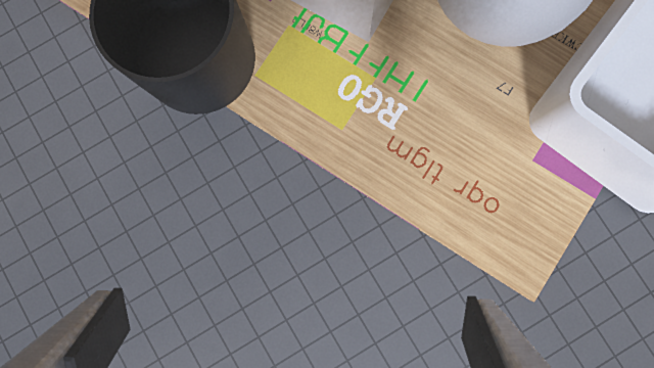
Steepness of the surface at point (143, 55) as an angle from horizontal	0 deg
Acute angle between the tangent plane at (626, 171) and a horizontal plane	90 deg
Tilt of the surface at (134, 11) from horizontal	89 deg
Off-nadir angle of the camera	7 deg
